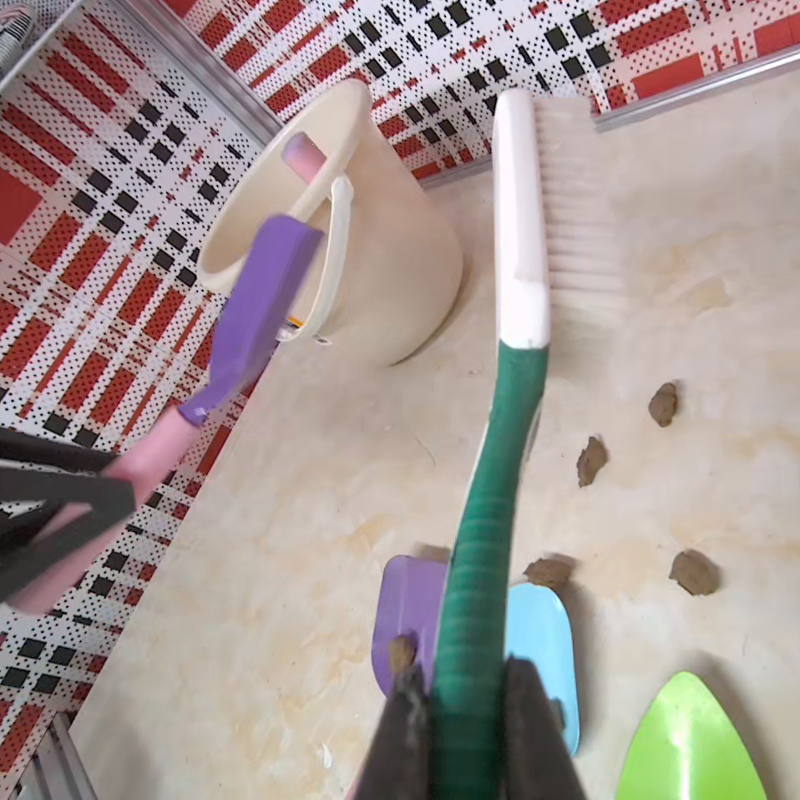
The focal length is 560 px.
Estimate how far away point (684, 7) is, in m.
0.495
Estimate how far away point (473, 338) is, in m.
0.519
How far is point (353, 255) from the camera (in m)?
0.455
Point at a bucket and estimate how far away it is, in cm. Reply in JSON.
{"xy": [374, 299], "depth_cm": 49.4}
